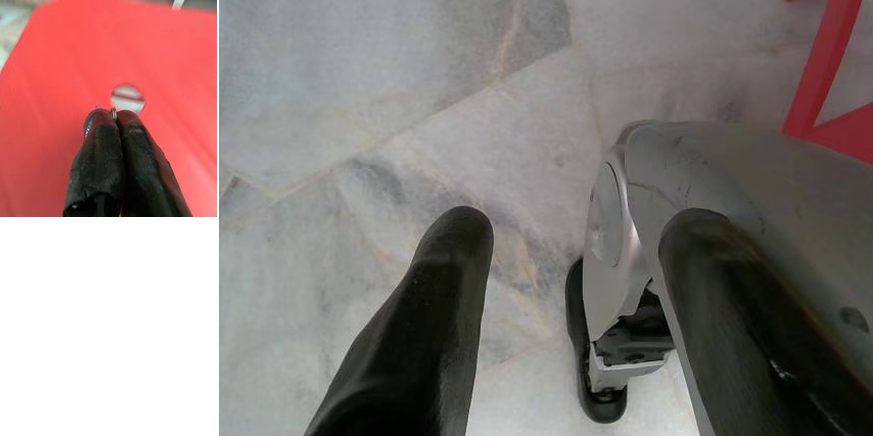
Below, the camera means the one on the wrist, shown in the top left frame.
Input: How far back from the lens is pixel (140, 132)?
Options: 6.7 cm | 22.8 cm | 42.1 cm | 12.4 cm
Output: 6.7 cm
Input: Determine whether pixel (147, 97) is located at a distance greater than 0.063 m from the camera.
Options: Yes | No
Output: Yes
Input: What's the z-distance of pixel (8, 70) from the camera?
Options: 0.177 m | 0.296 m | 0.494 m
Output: 0.177 m
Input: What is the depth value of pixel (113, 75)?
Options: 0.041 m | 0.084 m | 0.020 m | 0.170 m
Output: 0.170 m
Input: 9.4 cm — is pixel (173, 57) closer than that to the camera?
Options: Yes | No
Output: No
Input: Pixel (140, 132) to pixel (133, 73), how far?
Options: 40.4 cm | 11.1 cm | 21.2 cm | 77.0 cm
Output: 11.1 cm
